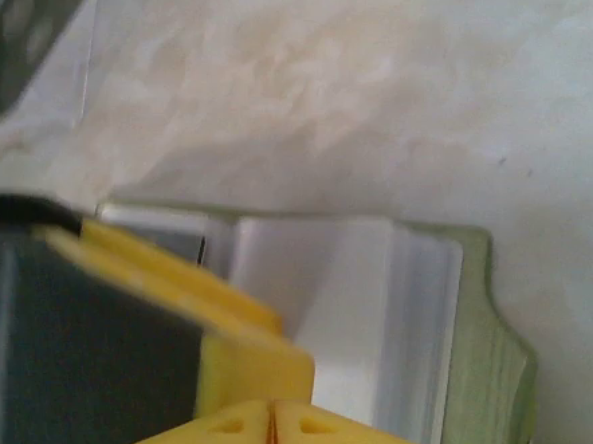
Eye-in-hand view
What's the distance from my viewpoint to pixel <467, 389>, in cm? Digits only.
14.6

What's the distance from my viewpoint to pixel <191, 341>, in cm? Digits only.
8.6

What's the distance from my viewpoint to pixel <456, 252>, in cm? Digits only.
15.5

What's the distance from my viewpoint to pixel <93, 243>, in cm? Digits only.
13.5

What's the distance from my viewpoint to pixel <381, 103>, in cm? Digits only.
17.5

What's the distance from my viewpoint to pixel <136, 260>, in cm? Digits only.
13.7

